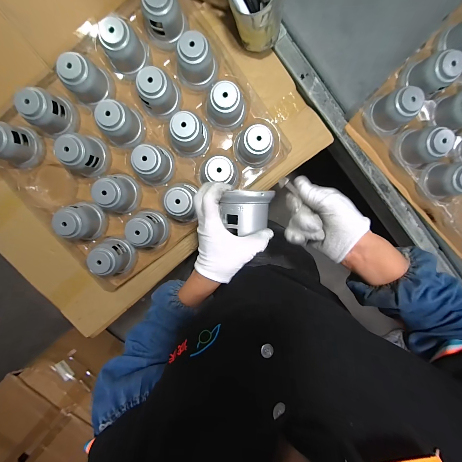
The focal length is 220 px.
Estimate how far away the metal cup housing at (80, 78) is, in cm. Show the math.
Endpoints: (60, 54), (105, 99)
True span ≈ 12.9 cm
Span in the image = √((105 - 60)² + (99 - 54)²) = 64 px
Depth = focal length × true span / span in the image = 220 × 12.9 / 64 = 44.3 cm
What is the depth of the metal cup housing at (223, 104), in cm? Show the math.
Endpoints: (226, 80), (226, 128)
True span ≈ 10.2 cm
Span in the image = 128 - 80 = 48 px
Depth = focal length × true span / span in the image = 220 × 10.2 / 48 = 46.8 cm
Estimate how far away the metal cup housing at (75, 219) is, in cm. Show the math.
Endpoints: (51, 221), (106, 221)
True span ≈ 12.5 cm
Span in the image = 106 - 51 = 55 px
Depth = focal length × true span / span in the image = 220 × 12.5 / 55 = 50.0 cm
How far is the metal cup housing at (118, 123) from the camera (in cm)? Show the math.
Endpoints: (95, 122), (142, 122)
True span ≈ 10.0 cm
Span in the image = 142 - 95 = 47 px
Depth = focal length × true span / span in the image = 220 × 10.0 / 47 = 46.8 cm
